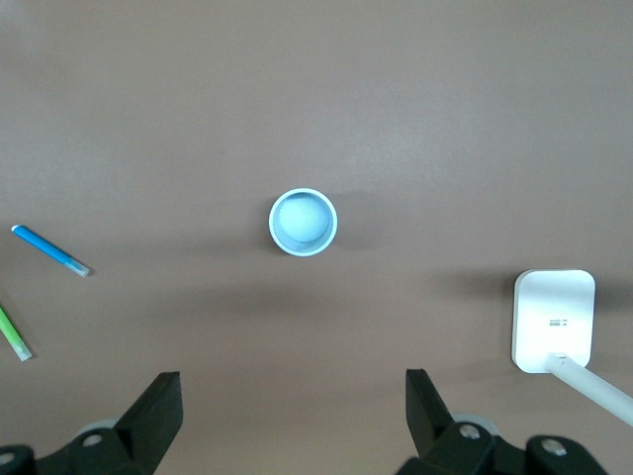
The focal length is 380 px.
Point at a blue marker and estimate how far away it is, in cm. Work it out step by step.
Pixel: (21, 232)
Edges: (14, 226), (87, 273)
Size in pixels = √((87 − 14)² + (273 − 226)²) = 87 px
Actual size ≈ 13.1 cm
Distance from the camera = focal length × actual size / size in pixels = 380 × 13.1 / 87 = 57.2 cm
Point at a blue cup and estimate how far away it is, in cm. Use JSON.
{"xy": [302, 222], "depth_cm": 59.6}
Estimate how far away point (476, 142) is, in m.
0.578
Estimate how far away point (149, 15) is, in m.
0.559
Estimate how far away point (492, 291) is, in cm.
61.0
